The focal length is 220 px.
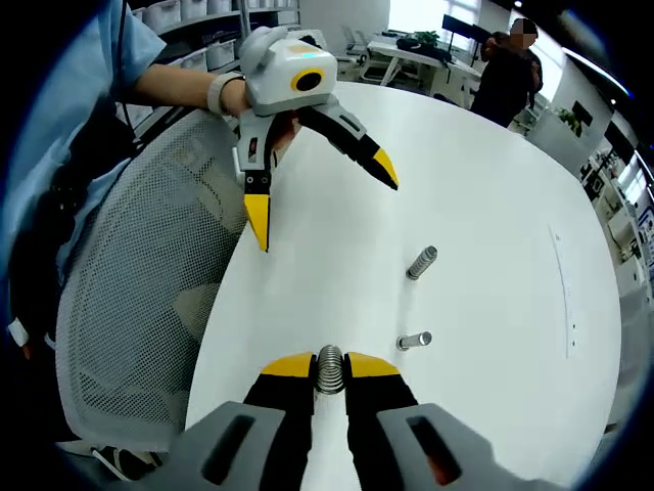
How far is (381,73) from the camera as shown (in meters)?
1.553

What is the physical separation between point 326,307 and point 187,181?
0.242 meters

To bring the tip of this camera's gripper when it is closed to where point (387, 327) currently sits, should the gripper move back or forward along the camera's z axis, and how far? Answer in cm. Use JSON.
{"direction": "forward", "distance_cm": 9.1}

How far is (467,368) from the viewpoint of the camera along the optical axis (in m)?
0.189

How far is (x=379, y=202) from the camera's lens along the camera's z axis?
0.294 metres

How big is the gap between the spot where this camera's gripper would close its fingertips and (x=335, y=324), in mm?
94

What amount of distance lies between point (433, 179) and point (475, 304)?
0.213 meters

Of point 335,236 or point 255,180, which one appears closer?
point 255,180

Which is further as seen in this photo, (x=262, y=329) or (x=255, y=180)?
(x=262, y=329)

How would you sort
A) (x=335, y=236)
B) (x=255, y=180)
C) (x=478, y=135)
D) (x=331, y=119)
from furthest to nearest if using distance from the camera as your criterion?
(x=478, y=135) > (x=335, y=236) > (x=331, y=119) > (x=255, y=180)

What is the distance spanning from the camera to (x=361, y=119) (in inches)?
16.04

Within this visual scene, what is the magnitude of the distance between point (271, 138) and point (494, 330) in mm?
341

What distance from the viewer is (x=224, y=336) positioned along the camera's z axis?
0.688 ft

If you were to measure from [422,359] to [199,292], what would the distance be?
298mm

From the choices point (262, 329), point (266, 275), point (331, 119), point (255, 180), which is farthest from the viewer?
point (266, 275)

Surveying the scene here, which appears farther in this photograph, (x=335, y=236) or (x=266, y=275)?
(x=335, y=236)

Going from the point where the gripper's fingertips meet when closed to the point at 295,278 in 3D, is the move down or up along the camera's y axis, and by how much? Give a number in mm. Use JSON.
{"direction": "up", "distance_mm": 33}

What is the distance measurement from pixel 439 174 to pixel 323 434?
0.414m

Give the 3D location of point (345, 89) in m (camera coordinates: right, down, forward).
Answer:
(0.043, -0.481, 0.501)

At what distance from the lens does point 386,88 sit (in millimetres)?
523

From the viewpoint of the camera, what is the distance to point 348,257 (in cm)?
25.5

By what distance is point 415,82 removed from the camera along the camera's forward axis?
6.848ft

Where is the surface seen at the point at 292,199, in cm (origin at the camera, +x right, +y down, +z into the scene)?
(-5.4, -7.5, 29.5)

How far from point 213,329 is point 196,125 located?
25.8cm

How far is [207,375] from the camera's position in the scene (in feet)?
0.611

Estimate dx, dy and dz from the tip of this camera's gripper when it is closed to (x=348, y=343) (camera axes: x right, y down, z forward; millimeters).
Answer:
(14, 32, 84)

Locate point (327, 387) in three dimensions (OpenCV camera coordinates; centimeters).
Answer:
(-0.2, 6.4, 8.9)
